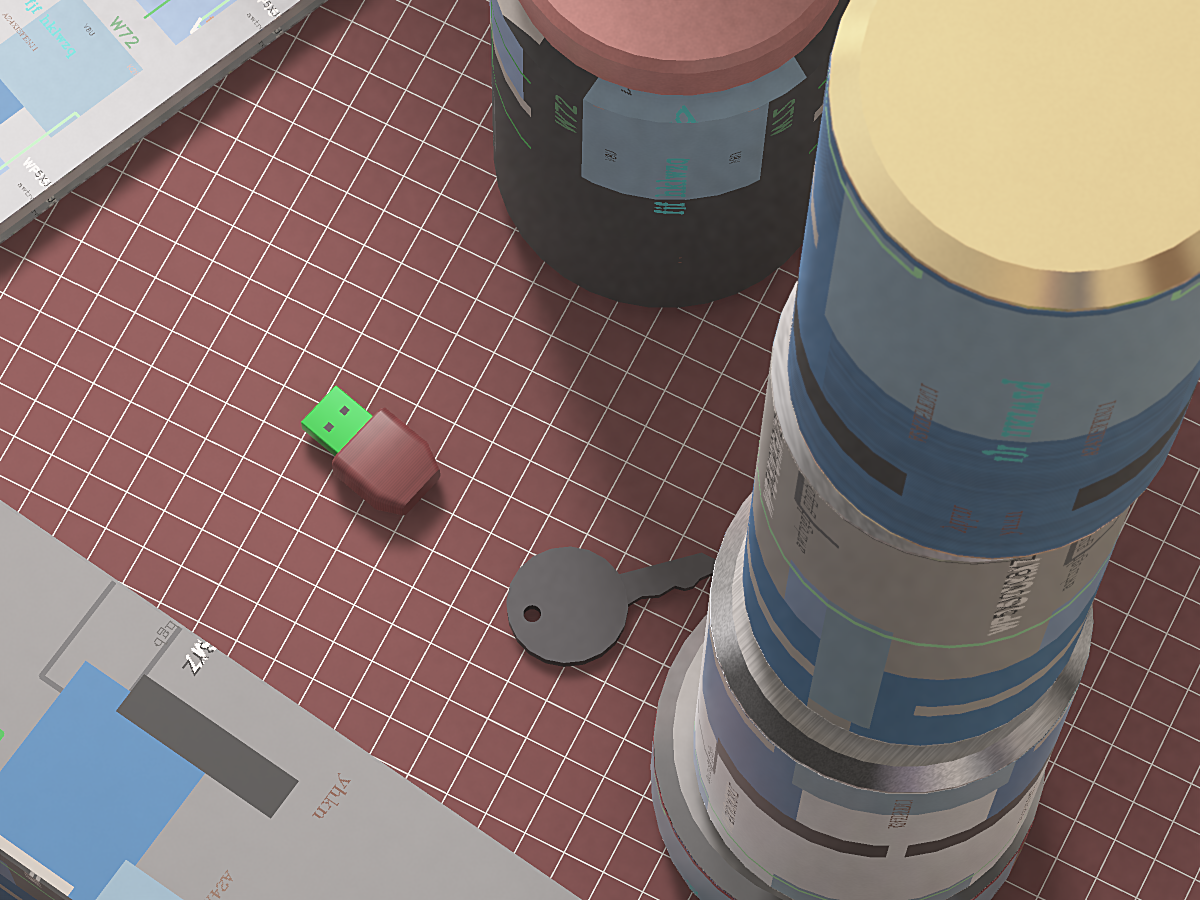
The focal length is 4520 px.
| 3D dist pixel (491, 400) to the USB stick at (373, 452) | 3.3 centimeters. |
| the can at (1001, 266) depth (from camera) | 63.0 centimeters. |
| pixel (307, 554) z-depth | 102.3 centimeters. |
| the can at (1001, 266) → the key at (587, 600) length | 39.6 centimeters. |
